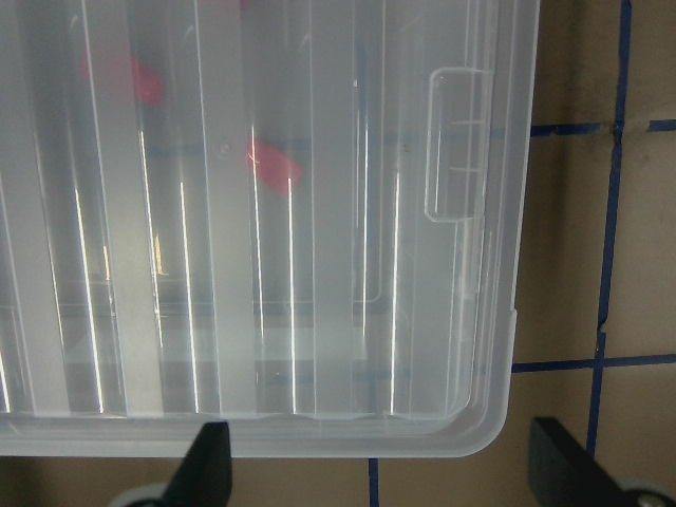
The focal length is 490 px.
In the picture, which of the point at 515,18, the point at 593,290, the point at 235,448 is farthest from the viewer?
the point at 593,290

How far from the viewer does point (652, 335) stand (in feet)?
1.656

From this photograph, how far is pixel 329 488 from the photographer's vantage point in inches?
21.08

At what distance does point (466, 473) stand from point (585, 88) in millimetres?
414

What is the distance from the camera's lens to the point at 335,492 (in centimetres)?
53.7

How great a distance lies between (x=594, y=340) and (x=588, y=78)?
0.852 feet

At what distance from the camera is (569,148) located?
45.7 centimetres

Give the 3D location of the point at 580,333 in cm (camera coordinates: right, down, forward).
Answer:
(24.3, 8.5, 50.1)

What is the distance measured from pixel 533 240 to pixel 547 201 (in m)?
0.040

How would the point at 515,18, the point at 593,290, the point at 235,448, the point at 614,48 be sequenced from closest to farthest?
1. the point at 515,18
2. the point at 235,448
3. the point at 614,48
4. the point at 593,290

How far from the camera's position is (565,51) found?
1.434 ft

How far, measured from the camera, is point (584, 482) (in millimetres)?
111

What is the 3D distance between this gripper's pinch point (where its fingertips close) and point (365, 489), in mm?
429

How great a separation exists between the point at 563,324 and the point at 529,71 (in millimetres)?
311

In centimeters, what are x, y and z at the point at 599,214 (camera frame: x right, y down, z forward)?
(24.7, -3.4, 47.3)

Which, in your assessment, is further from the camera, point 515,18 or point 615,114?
point 615,114

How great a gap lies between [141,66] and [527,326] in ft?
1.381

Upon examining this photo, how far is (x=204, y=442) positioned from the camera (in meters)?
0.131

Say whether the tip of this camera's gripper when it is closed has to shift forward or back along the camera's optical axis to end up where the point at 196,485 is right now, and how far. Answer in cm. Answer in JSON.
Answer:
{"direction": "back", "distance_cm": 4.6}

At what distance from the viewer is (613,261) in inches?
19.07

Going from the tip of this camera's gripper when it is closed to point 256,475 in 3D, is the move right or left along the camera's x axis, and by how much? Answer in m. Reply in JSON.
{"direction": "left", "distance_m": 0.107}

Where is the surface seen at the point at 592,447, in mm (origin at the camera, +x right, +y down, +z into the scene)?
(271, 216, 533)

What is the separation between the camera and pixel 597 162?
18.15 inches

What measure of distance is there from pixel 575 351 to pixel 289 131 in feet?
1.207

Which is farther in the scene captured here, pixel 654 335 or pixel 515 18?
pixel 654 335

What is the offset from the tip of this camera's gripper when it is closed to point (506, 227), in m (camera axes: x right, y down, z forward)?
(0.088, -0.074, 0.138)

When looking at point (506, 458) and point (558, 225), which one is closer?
point (558, 225)
